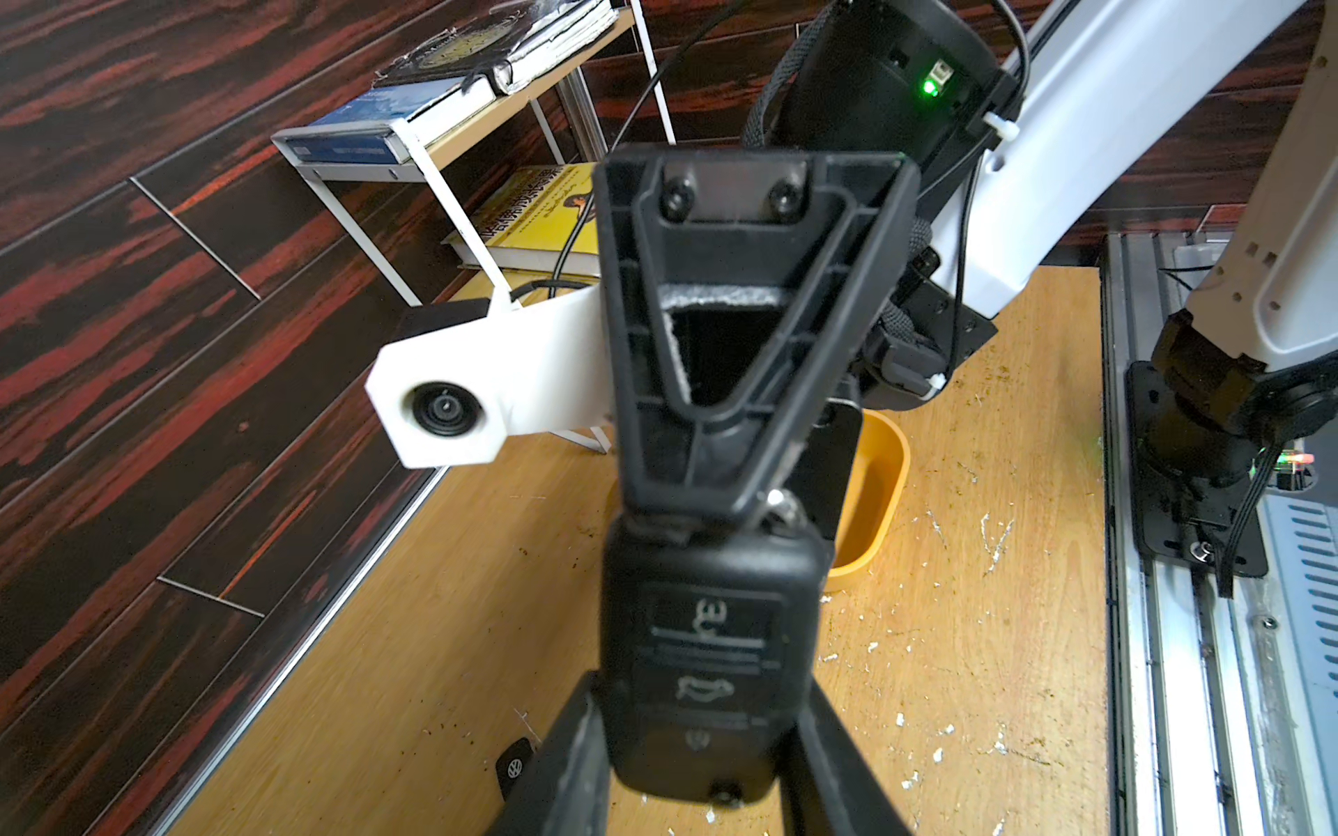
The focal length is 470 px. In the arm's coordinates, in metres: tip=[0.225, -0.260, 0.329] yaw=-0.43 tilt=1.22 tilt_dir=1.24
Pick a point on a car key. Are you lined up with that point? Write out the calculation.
Car key: at (705, 665)
Going straight down, the gripper lands at: (686, 687)
Gap right in the image ≈ 0.009 m
Gap up in the image ≈ -0.003 m
Image right, in the arm's axes = (cos(yaw), sin(yaw)) = (cos(-0.43), sin(-0.43)) = (0.909, -0.417)
Image up, in the arm's axes = (-sin(yaw), cos(yaw)) = (0.417, 0.909)
Move = gap right × image right + gap up × image up = 0.009 × (0.909, -0.417) + (-0.003) × (0.417, 0.909) = (0.007, -0.006) m
Goal = tip + move = (0.225, -0.260) + (0.007, -0.006) = (0.232, -0.266) m
Distance to move = √(0.007² + (-0.006)²) = 0.009 m
Lined up (within 0.02 m)? 0.009 < 0.02, so yes
